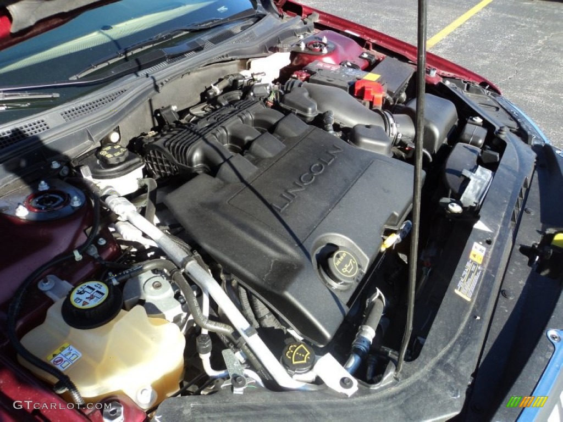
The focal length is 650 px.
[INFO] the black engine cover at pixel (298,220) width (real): 16.3 inches
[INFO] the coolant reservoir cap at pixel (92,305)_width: 2.9 inches
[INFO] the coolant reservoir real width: 9.1 inches
